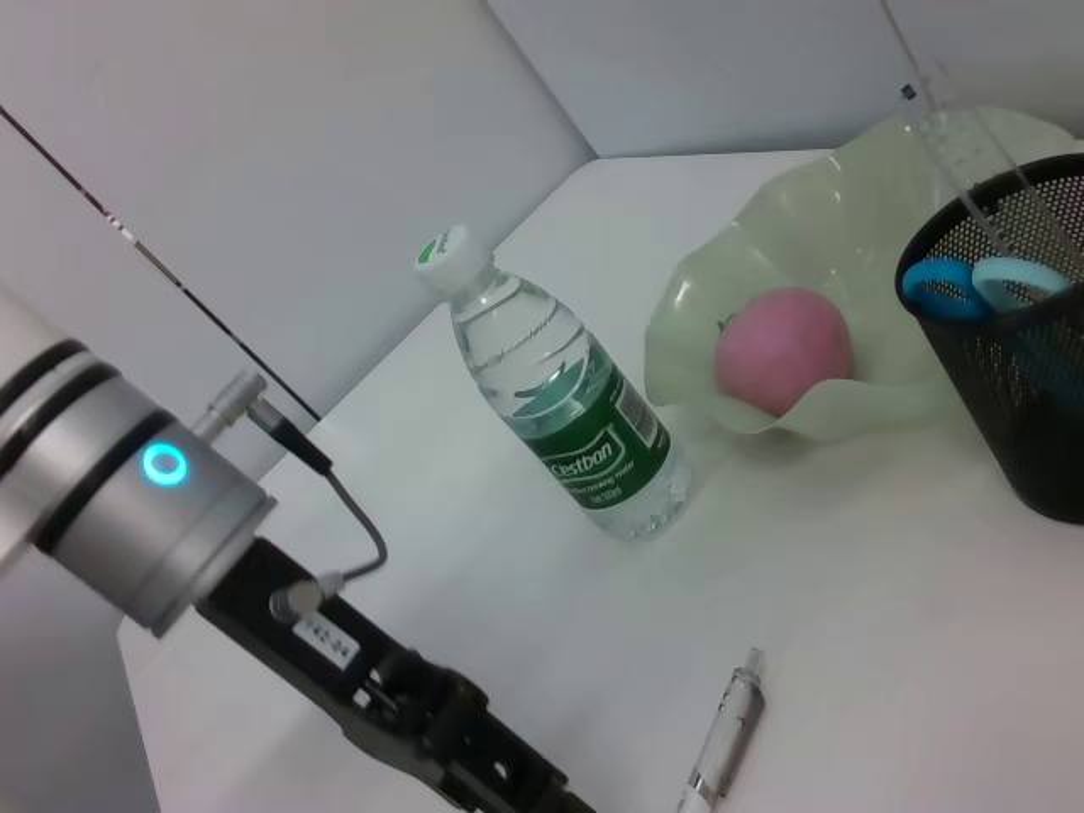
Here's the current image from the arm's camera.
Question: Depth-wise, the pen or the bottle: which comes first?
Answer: the pen

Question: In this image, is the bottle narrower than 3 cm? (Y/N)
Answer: N

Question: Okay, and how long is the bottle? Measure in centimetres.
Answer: around 18.1 cm

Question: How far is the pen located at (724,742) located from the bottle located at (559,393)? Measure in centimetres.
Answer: around 16.6 cm

